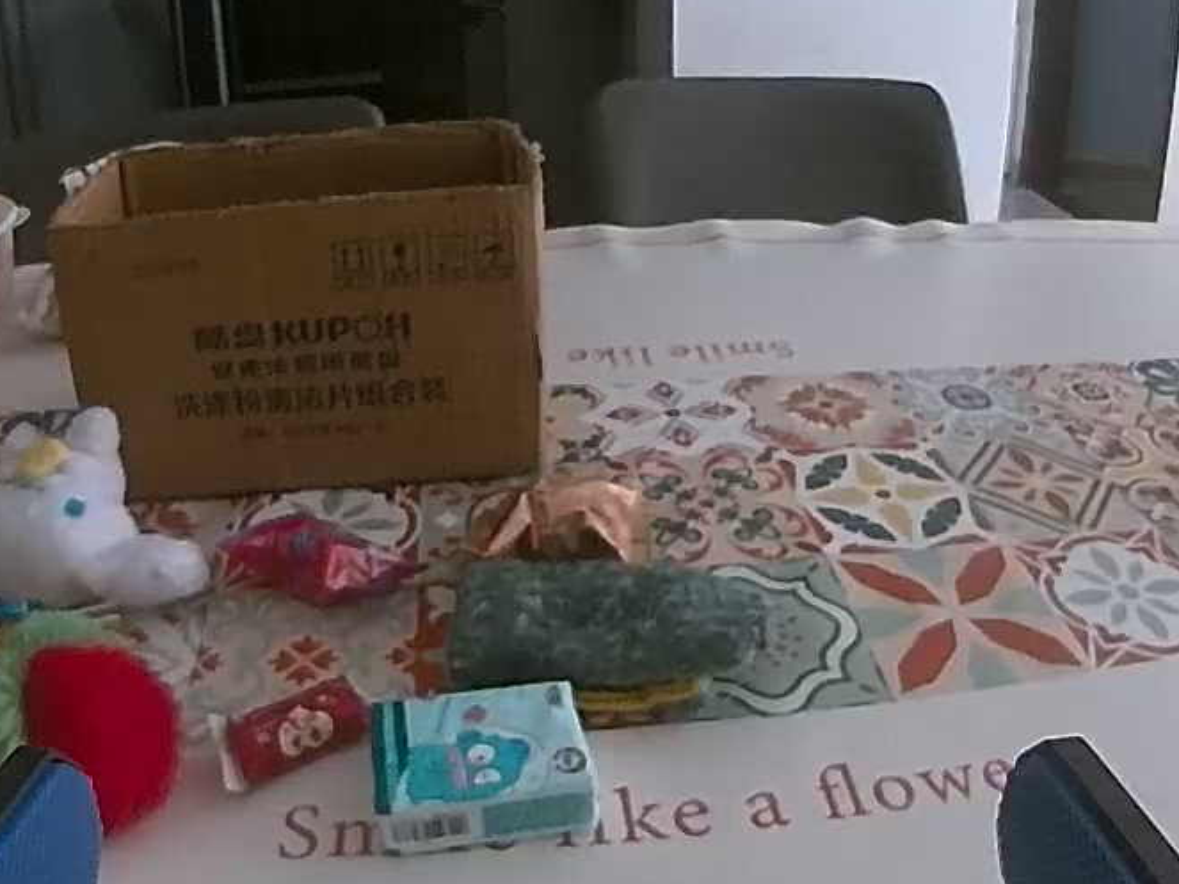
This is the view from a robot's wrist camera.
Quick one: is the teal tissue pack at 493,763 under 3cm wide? No
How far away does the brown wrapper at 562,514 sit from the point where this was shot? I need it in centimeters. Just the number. 47.0
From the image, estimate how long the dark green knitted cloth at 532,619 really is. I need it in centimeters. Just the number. 12.0
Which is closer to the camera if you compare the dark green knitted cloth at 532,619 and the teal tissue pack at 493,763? teal tissue pack
